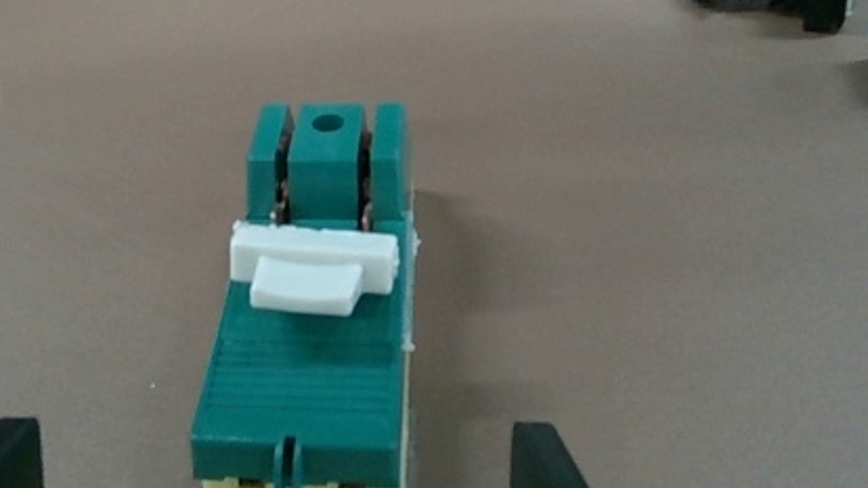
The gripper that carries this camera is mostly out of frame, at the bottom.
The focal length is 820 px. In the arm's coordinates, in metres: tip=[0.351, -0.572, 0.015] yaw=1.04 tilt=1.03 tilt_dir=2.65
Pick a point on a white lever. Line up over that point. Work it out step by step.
White lever: at (317, 269)
Spot straight below the gripper: (276, 468)
Gap right in the picture ≈ 0.011 m
Gap up in the picture ≈ 0.035 m
Picture right, in the arm's axes = (cos(yaw), sin(yaw)) = (cos(1.04), sin(1.04)) = (0.506, 0.862)
Picture up, in the arm's axes = (-sin(yaw), cos(yaw)) = (-0.862, 0.506)
Move = gap right · picture right + gap up · picture up = 0.011 · (0.506, 0.862) + 0.035 · (-0.862, 0.506) = (-0.025, 0.027) m
New position = tip + move = (0.351, -0.572) + (-0.025, 0.027) = (0.326, -0.545) m
Length of the move = √((-0.025)² + 0.027²) = 0.037 m
Lined up before the move (within 0.02 m)? 0.037 ≥ 0.02, so no
